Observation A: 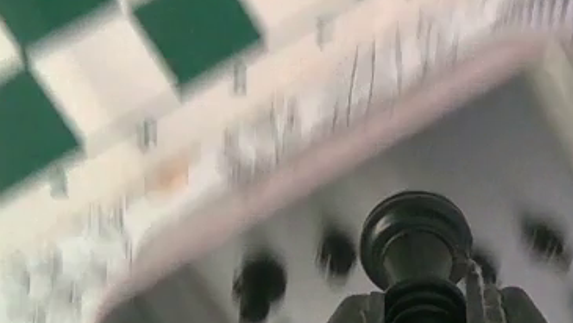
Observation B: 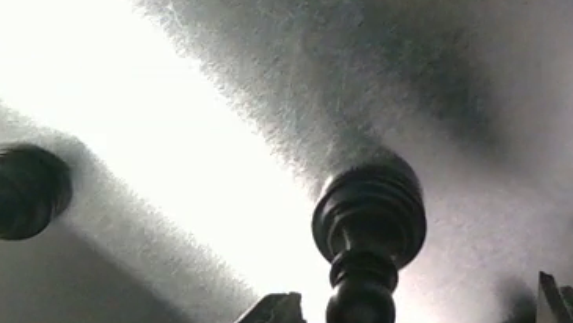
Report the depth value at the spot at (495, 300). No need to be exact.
127 mm
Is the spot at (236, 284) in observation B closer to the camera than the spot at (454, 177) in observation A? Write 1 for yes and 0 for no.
1
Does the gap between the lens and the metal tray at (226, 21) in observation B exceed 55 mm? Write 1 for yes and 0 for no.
1
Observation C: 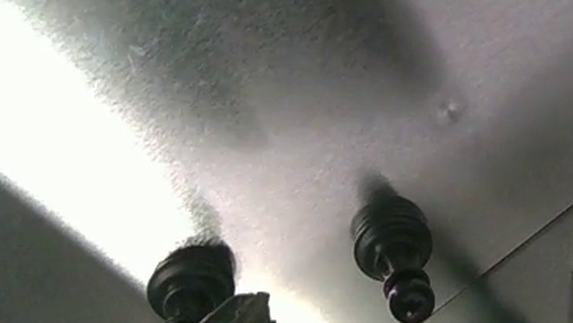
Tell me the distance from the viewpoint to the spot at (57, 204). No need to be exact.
134 mm
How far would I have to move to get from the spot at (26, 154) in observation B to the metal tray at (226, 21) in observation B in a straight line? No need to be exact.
44 mm
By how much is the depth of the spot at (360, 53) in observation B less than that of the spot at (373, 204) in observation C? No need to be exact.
25 mm
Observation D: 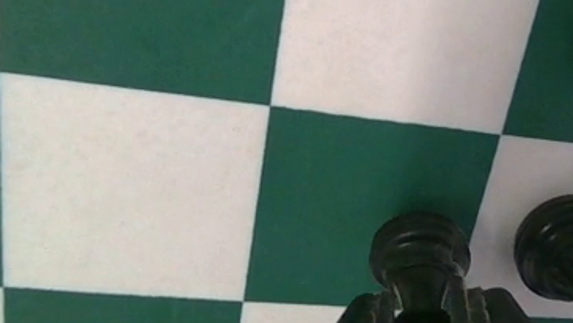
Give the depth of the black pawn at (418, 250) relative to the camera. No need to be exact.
108 mm
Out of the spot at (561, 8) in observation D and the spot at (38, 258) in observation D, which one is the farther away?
the spot at (38, 258) in observation D
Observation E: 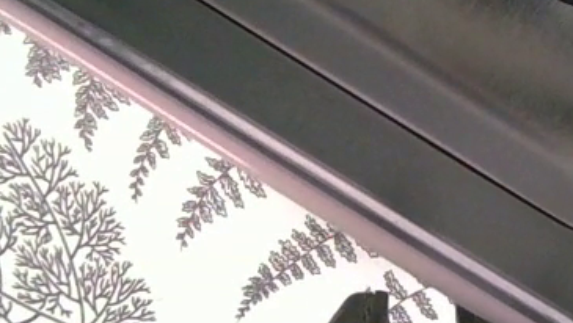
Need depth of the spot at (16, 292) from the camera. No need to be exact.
149 mm
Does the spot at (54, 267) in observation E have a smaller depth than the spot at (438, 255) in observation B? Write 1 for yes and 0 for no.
0
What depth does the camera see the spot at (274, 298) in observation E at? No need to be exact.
136 mm
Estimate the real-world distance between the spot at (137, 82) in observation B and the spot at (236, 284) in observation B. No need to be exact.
42 mm
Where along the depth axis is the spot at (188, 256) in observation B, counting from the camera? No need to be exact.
134 mm
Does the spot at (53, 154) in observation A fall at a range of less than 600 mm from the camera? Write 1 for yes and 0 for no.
1
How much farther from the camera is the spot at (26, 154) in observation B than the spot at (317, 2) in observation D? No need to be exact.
33 mm
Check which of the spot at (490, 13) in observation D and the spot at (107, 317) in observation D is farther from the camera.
the spot at (107, 317) in observation D
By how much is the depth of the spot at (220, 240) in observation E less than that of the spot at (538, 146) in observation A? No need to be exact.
117 mm
